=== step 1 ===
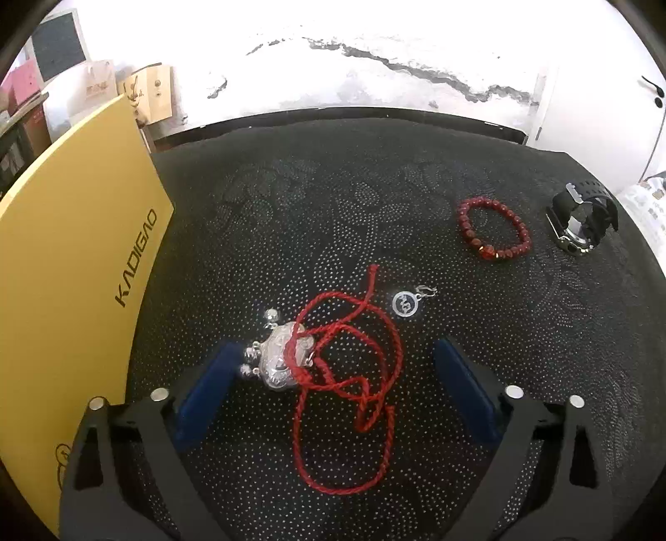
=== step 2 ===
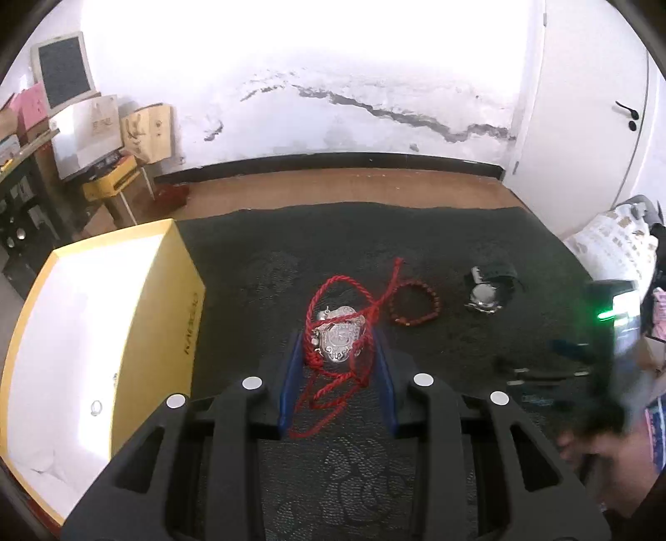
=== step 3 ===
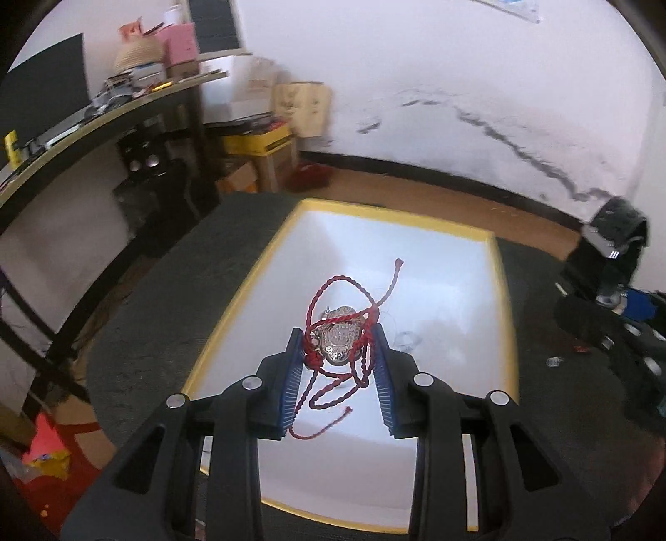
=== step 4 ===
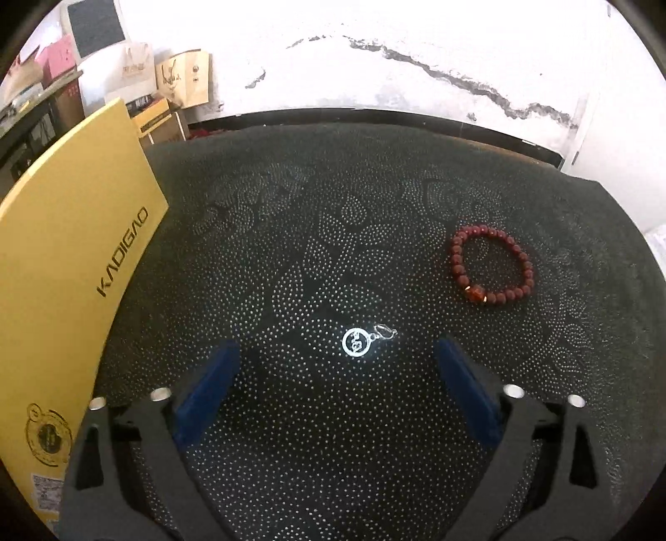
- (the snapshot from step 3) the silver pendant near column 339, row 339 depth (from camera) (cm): 12
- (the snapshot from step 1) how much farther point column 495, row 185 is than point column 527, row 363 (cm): 9
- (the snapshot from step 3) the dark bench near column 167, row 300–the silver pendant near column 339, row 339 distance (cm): 34
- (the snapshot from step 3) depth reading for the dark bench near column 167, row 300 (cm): 34
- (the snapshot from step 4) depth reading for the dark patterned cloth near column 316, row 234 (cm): 16
